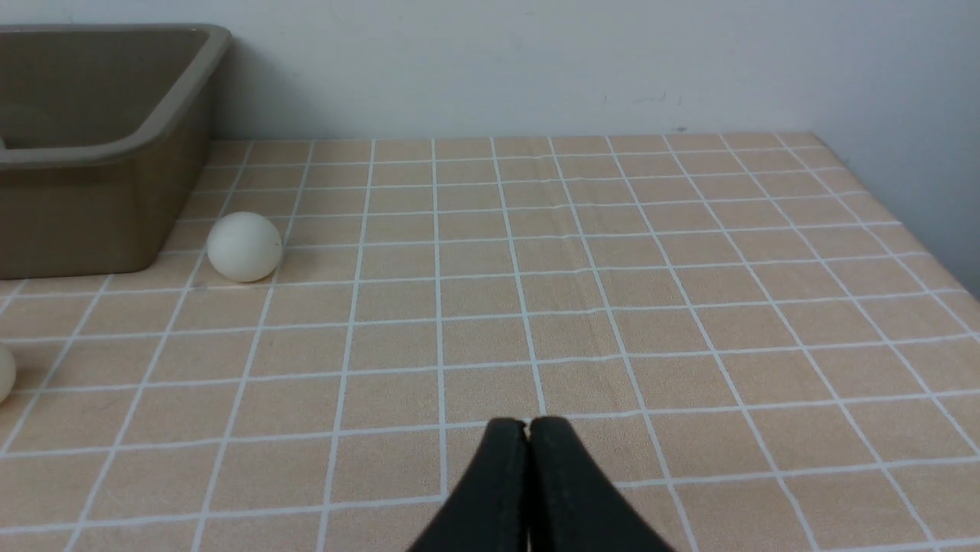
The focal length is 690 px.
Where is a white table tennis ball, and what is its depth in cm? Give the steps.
Location: (243, 238)
Endpoints: (244, 211), (244, 281)
Size in the image = 281 − 211 = 70 px
Actual size ≈ 4.0 cm
Depth = focal length × actual size / size in the image = 690 × 4.0 / 70 = 39.4 cm
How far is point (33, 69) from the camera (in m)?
0.508
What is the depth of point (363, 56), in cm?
53.2
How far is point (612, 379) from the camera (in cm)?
34.7
